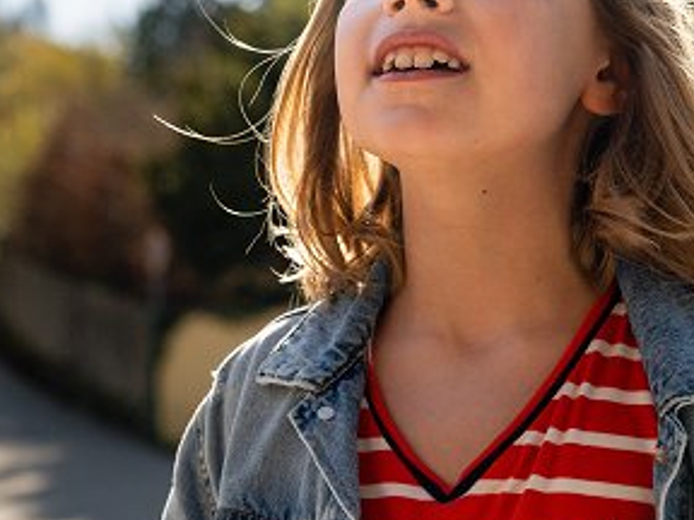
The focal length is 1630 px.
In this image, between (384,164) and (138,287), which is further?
(138,287)

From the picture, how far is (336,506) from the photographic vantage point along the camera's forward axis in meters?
1.82

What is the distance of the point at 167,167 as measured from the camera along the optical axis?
17.4 m

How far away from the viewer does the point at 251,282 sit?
17.1m

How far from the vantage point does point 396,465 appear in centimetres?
187

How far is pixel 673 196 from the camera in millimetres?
1976

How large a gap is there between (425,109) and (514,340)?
0.31 meters

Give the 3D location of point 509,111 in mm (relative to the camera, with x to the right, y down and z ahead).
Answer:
(186, -170, 1875)

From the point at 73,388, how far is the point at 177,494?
738 inches

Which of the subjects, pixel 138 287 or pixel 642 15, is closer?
pixel 642 15

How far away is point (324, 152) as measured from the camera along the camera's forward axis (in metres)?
2.24

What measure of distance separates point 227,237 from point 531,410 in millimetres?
15283

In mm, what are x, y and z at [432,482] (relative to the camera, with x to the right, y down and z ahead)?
(96, 250, 1839)

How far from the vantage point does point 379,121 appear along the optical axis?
6.15ft

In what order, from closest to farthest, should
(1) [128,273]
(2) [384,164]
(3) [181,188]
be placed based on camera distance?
(2) [384,164] < (3) [181,188] < (1) [128,273]

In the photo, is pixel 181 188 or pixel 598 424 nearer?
pixel 598 424

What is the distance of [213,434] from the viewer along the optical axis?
203cm

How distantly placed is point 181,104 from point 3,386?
6.33 m

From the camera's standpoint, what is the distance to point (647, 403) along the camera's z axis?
183cm

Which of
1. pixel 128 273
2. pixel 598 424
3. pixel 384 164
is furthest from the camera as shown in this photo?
pixel 128 273

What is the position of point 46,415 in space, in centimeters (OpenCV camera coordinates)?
(-347, 180, 1870)

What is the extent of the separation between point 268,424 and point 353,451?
14 cm

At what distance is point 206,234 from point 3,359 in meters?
9.11
